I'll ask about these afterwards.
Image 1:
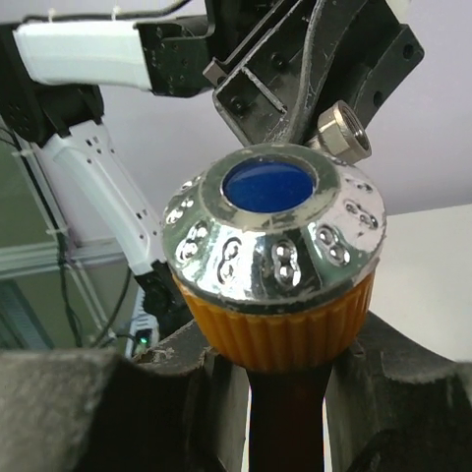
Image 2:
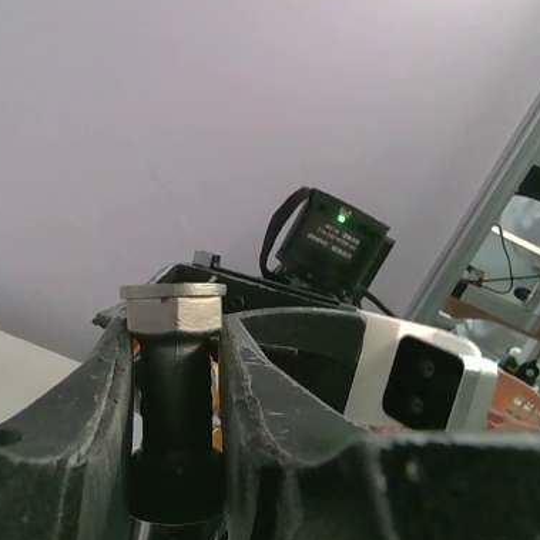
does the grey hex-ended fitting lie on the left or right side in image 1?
right
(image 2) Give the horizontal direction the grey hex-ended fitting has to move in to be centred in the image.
right
